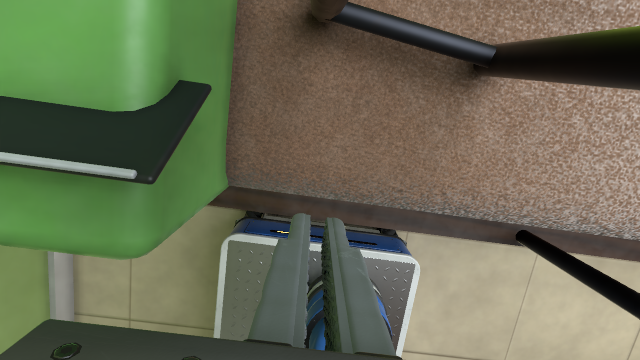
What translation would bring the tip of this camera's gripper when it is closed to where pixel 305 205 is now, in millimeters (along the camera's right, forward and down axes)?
(-37, 646, 35)

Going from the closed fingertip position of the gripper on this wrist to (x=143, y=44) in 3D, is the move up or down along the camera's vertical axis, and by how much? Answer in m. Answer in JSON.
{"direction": "up", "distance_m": 0.142}

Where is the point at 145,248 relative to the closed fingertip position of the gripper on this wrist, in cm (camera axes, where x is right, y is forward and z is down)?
(-15.9, 8.5, 2.9)

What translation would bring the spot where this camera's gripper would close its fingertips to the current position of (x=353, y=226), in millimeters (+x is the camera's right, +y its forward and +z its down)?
(116, 853, 122)

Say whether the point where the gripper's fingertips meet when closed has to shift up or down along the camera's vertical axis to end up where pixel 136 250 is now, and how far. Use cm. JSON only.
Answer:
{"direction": "down", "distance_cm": 2.9}

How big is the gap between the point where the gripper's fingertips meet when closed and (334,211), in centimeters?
65.4

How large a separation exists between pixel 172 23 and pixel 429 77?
35.3cm

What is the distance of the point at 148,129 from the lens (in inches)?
9.48

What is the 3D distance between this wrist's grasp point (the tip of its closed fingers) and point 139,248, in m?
0.18

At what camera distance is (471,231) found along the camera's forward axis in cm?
87.3

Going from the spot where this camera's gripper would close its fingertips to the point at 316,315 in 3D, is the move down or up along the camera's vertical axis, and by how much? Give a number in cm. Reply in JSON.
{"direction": "down", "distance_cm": 25.9}

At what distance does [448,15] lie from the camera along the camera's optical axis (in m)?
0.45

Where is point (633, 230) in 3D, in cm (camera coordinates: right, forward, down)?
(54.3, 54.3, 8.7)

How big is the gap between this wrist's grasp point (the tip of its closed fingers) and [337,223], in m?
0.02

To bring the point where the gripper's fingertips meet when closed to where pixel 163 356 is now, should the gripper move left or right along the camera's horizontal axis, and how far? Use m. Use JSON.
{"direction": "left", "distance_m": 0.029}

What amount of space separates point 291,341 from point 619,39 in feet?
0.97

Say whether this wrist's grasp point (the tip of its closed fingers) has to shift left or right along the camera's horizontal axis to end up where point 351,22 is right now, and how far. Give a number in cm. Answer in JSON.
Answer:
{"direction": "right", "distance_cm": 4.2}

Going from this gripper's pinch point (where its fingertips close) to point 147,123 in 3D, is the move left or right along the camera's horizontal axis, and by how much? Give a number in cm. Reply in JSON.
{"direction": "left", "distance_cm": 13.2}

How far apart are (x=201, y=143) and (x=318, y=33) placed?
0.761ft

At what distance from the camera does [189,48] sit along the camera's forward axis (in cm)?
30.8
